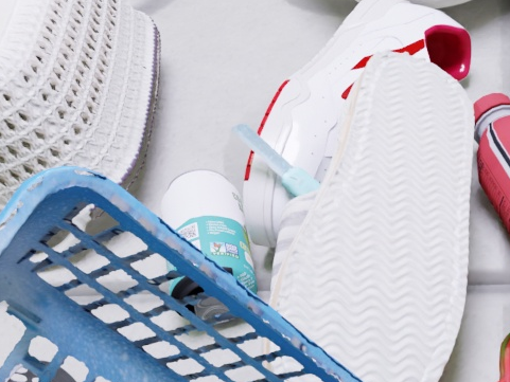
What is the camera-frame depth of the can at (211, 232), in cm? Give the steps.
Edge pixels: (192, 171), (221, 322)
True span parallel to the image plane: about 10.1 cm
Apparent span = sqrt((221 - 192)^2 + (322 - 171)^2) = 154 px
Focal length: about 970 px
Distance = focal length * true span / apparent span = 970 * 10.1 / 154 = 63.6 cm
